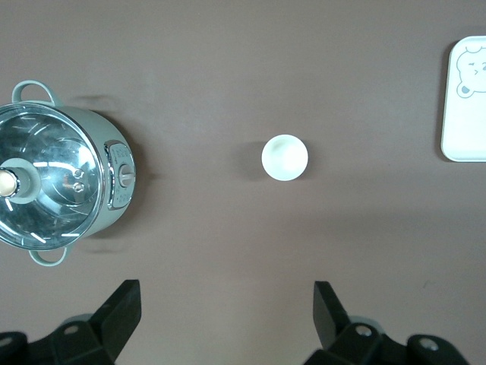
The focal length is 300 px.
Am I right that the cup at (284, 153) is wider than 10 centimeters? No
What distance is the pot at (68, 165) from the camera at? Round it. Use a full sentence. The depth at the pot at (68, 165) is 51 centimeters.
